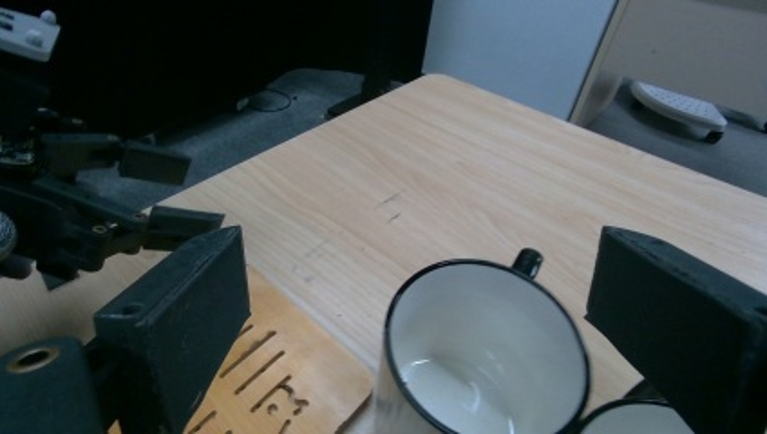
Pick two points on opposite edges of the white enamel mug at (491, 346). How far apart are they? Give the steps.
Real span ≈ 8.6 cm
Endpoints: (382, 346), (583, 346)
Span in the image = 583 − 382 = 201 px
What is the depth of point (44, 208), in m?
0.167
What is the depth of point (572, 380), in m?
0.164
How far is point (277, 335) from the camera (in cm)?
25.5
